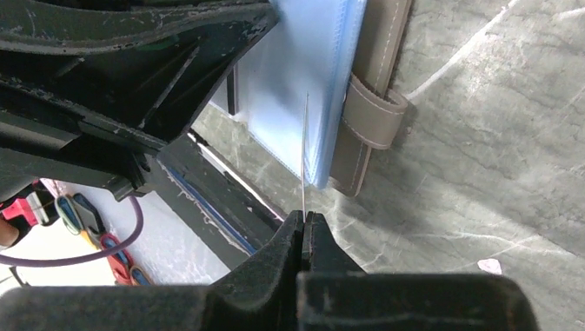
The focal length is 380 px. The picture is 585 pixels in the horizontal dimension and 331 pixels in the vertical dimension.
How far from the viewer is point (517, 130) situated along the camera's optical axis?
125 millimetres

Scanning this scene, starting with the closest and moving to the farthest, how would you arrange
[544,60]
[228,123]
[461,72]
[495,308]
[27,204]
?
[495,308] → [544,60] → [461,72] → [228,123] → [27,204]

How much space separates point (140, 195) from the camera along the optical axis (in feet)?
0.571

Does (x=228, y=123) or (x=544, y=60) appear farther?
(x=228, y=123)

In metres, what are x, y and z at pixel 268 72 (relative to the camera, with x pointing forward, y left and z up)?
(0.198, 0.012, 0.048)

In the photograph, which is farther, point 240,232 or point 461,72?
point 240,232

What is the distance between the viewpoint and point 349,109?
167 mm

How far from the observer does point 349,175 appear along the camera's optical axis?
0.193 metres

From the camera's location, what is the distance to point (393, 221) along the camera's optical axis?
0.186 meters

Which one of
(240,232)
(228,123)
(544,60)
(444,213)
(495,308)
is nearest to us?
(495,308)

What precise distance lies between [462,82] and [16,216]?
58.32 inches

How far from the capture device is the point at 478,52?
0.408 ft

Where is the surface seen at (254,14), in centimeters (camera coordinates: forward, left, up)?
(16.6, 1.6, 6.5)

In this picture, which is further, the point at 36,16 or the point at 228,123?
the point at 228,123

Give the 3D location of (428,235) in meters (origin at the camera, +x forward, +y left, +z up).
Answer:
(0.173, -0.064, -0.033)

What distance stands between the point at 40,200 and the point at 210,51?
1336mm

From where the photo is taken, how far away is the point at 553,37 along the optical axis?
107mm

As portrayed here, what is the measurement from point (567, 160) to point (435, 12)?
67 millimetres

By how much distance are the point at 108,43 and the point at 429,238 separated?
0.500ft

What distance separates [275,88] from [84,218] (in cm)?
63.5

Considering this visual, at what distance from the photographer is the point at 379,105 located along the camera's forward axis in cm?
15.3

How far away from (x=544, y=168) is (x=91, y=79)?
0.544 feet

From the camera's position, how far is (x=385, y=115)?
0.152 metres
